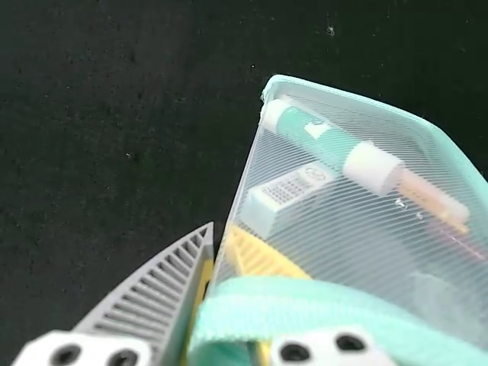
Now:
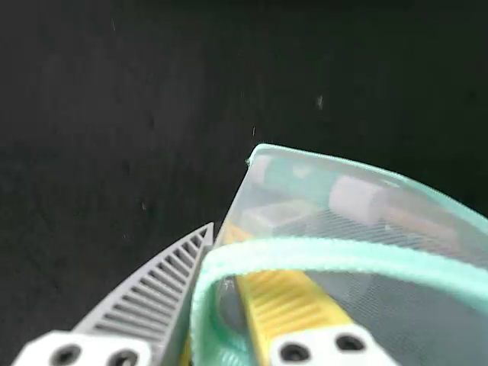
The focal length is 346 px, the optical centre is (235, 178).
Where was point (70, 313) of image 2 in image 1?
[56, 258]
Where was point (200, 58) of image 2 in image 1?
out of view
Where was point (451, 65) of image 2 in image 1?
out of view
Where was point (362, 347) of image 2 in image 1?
on the gripper
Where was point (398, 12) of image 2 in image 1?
out of view
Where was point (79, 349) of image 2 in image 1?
on the gripper
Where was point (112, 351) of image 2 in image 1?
on the gripper
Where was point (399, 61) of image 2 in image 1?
out of view
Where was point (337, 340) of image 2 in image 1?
on the gripper
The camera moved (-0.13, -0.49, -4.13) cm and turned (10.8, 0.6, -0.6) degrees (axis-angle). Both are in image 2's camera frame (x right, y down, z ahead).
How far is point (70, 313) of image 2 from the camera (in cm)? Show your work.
Same point in image 1: (56, 258)
Lens distortion: small
With the camera's turn undone = (56, 258) rotated by (-10.8, -0.6, 0.6) degrees = (38, 329)
Shift in x = 38 − 70 = -32 px
Pixels from centre = 38 − 235 = -197 px
Depth = (focal length × move right − pixels from centre × move ahead) ÷ shift = (346 × (-0.13) − (-197) × (-4.13)) ÷ (-32) = (-44.98 − 813.61) ÷ (-32) = -858.59 ÷ (-32) = 26.8 cm
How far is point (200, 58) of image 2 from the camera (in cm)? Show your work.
Same point in image 1: out of view, so can't triangulate
Estimated depth ≈ 32.6 cm
